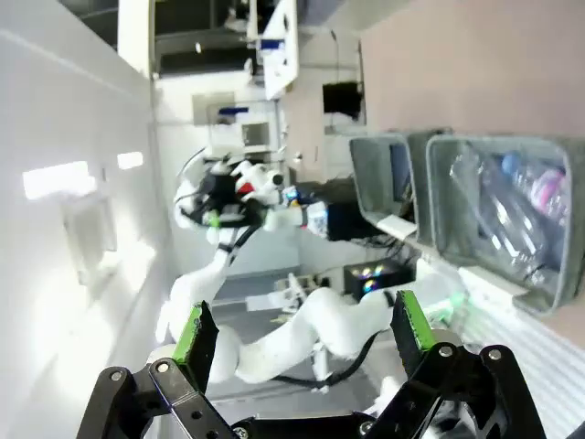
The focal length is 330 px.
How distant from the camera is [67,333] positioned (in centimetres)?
216.1

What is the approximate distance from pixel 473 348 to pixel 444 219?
455 millimetres

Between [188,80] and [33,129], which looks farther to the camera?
[188,80]

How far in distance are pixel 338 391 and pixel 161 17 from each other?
5407mm

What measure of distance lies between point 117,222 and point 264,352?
3264 mm

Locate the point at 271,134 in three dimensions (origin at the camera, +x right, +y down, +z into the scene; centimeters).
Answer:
(-35.9, -149.1, 532.1)

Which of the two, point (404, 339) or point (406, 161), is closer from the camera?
point (404, 339)

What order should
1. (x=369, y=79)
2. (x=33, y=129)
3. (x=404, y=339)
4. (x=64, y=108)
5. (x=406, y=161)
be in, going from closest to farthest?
1. (x=404, y=339)
2. (x=406, y=161)
3. (x=369, y=79)
4. (x=33, y=129)
5. (x=64, y=108)

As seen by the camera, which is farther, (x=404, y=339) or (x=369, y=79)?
(x=369, y=79)

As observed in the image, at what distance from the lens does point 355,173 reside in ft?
2.788

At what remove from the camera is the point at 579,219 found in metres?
0.276

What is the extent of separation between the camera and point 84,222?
2.679 m

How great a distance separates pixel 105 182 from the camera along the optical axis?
317.4cm

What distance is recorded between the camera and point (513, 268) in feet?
1.526

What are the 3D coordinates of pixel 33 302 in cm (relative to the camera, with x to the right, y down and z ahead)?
(-181.5, 53.2, 178.8)

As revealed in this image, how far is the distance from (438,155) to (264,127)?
16.395ft

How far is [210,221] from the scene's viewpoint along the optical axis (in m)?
0.658

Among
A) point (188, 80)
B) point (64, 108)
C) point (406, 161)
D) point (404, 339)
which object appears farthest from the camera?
point (188, 80)

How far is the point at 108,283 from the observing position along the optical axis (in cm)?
306.5

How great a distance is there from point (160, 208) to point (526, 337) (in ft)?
17.694

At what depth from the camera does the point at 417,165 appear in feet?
1.900

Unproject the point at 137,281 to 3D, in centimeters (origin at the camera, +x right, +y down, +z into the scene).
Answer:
(-194.3, 68.9, 383.2)

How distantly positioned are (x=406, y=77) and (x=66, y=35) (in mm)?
2996
